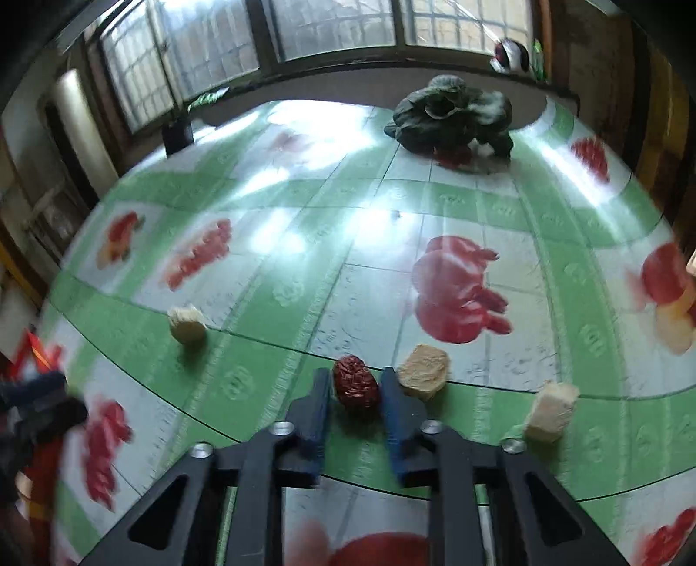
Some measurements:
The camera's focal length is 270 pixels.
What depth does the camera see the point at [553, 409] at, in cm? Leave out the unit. 8.4
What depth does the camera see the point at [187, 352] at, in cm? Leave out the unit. 15.6
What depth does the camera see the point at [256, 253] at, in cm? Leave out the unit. 20.3
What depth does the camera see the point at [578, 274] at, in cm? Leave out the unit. 15.0
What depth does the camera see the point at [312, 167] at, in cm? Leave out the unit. 29.0
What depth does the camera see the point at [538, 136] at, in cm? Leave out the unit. 27.3
